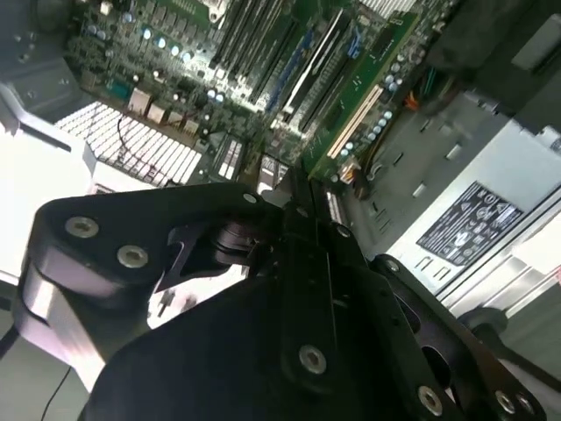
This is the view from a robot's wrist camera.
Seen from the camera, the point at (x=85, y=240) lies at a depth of 0.071 meters.
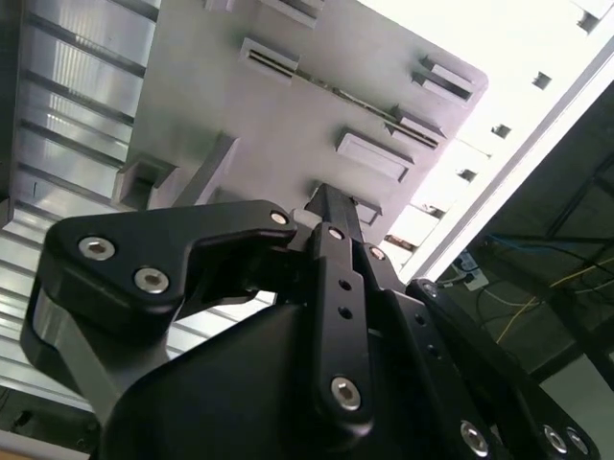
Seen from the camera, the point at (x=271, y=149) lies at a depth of 0.286 meters.
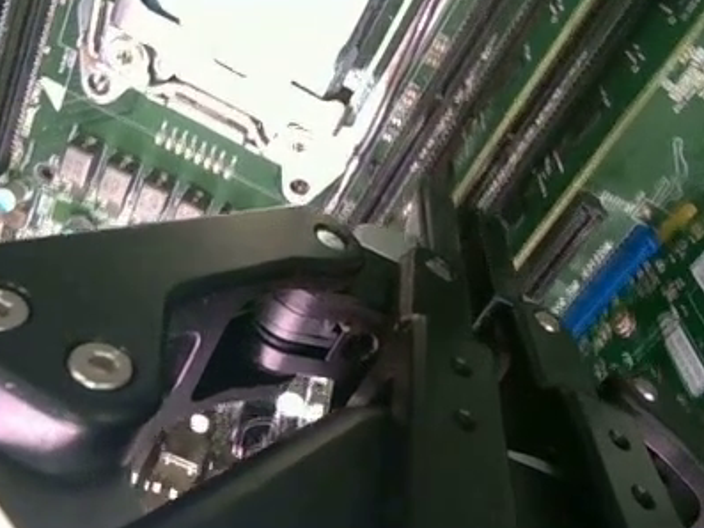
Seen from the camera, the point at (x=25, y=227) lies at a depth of 0.206 meters.
